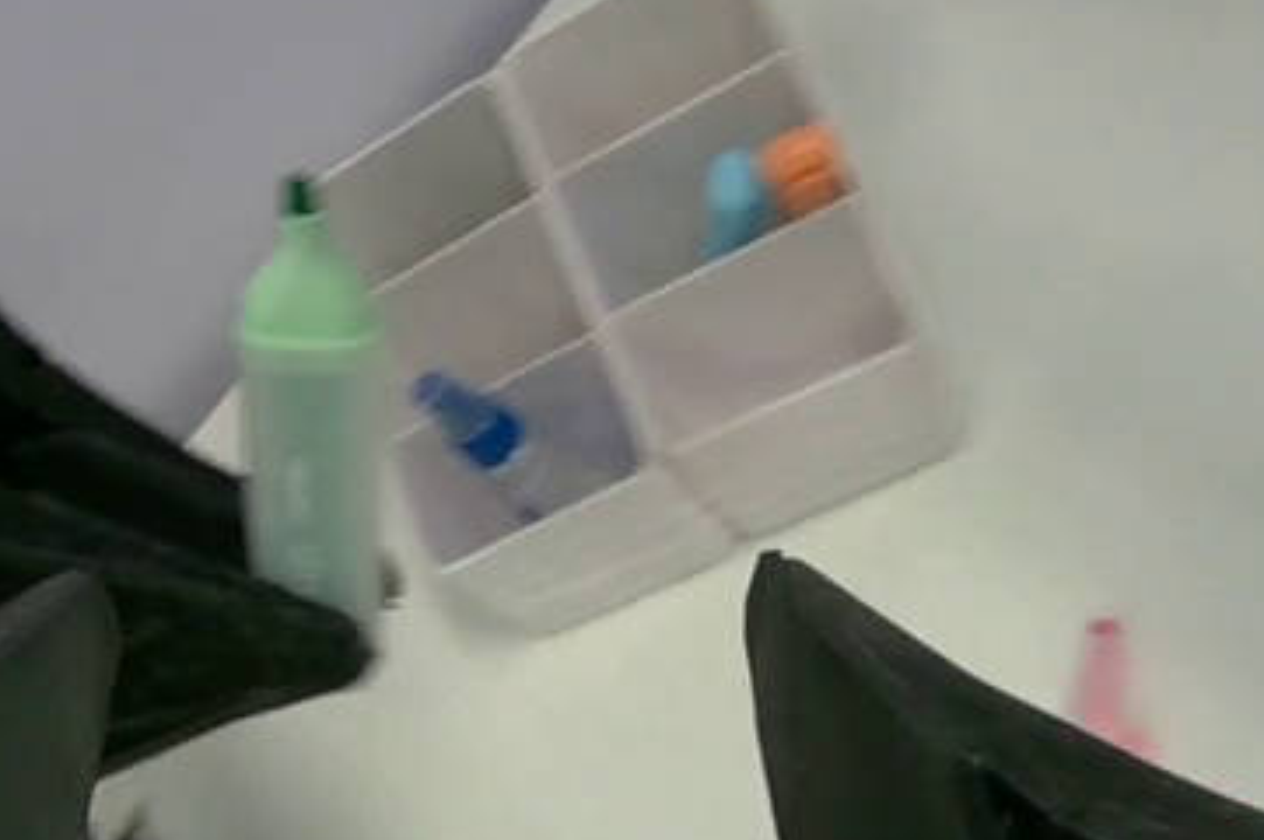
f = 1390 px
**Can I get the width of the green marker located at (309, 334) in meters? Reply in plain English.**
0.022m wide.

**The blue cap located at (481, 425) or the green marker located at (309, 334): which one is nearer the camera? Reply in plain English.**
The green marker is nearer.

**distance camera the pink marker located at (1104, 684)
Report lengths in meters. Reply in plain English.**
It's 0.408m away.

